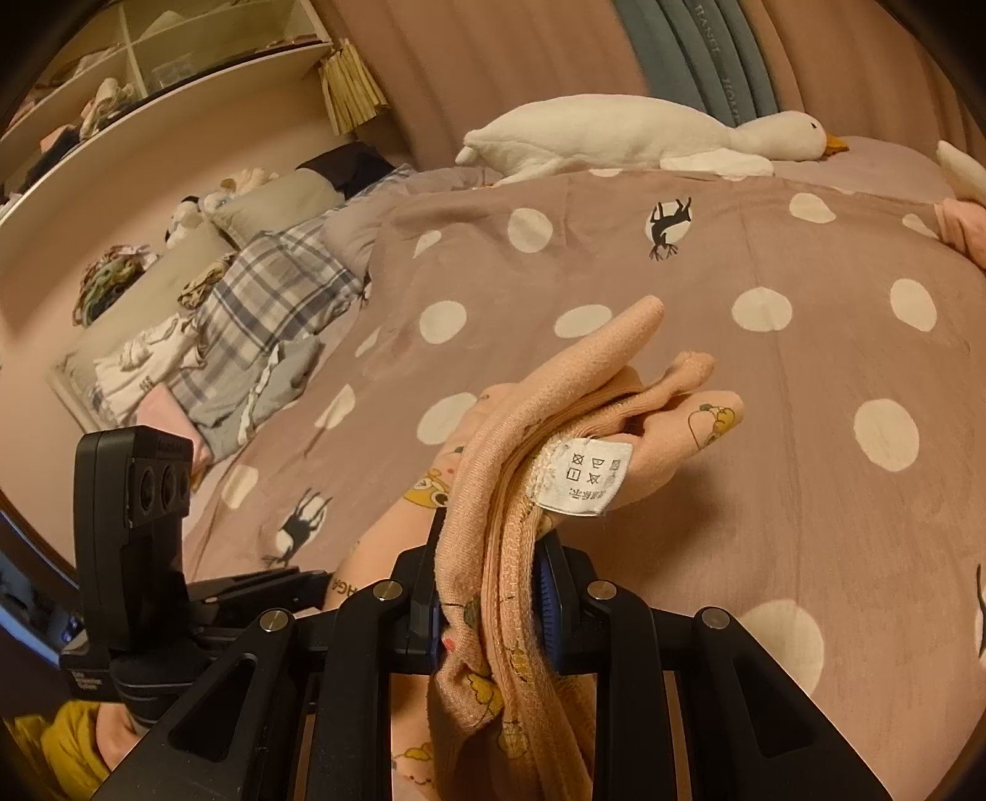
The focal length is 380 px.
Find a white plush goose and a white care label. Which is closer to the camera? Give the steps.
White plush goose: pixel (535, 140), depth ≈ 49.5 cm
White care label: pixel (577, 477), depth ≈ 9.8 cm
Compare the depths: 9.8 < 49.5
Answer: white care label
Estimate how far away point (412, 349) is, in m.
0.496
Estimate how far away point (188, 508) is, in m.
0.146
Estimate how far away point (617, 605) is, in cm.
7.2
